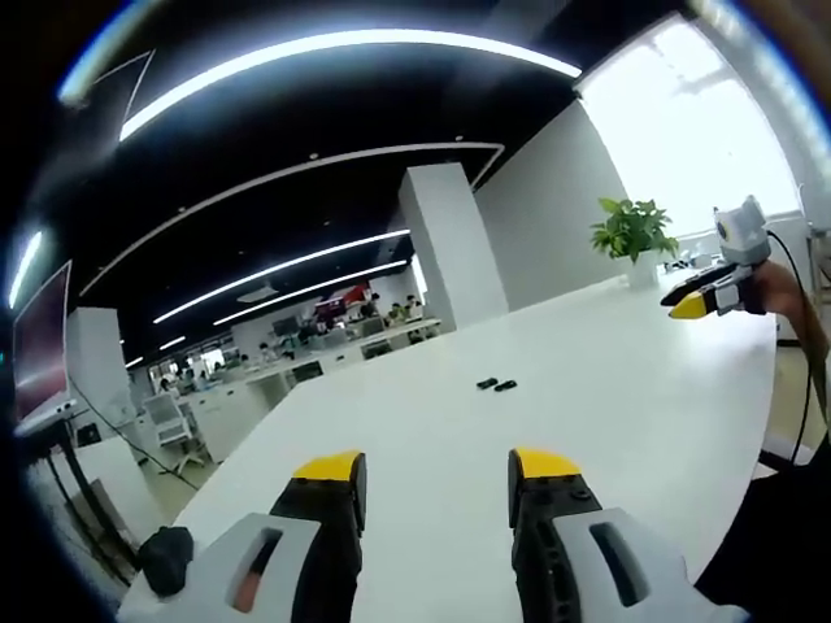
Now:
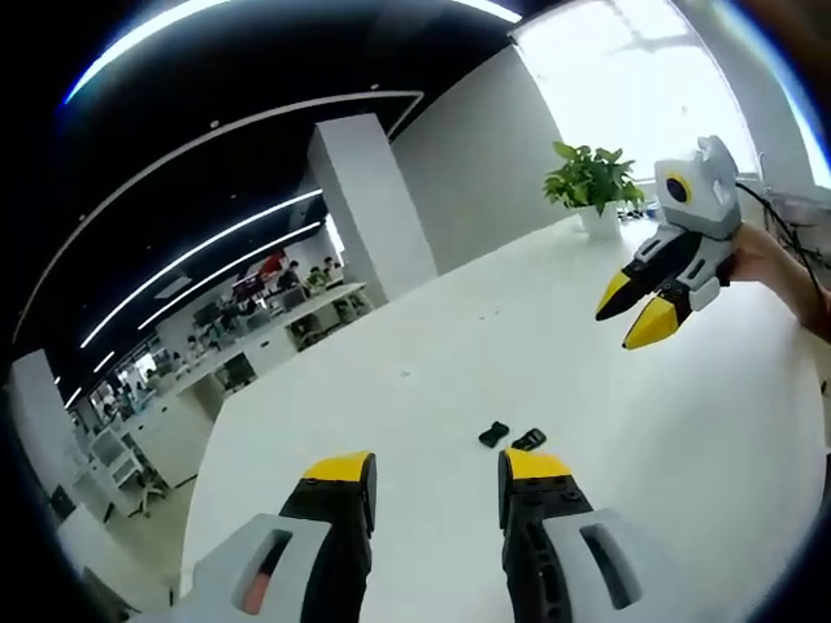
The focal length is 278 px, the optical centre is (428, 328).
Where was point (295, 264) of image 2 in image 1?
[376, 296]
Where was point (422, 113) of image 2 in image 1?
[503, 165]
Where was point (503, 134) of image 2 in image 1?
[572, 185]
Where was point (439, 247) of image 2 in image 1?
[513, 293]
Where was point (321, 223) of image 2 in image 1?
[407, 262]
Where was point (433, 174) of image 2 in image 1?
[511, 225]
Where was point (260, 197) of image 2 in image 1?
[352, 230]
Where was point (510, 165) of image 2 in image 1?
[579, 216]
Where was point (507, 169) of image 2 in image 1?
[576, 220]
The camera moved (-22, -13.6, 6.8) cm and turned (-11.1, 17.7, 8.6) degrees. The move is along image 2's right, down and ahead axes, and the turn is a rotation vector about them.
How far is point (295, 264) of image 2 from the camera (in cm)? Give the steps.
Same point in image 1: (376, 296)
Lens distortion: too large to triangulate
Depth ~ 413.9 cm
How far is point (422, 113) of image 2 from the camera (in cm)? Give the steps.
Same point in image 1: (503, 165)
Lens distortion: too large to triangulate
Depth ~ 243.8 cm
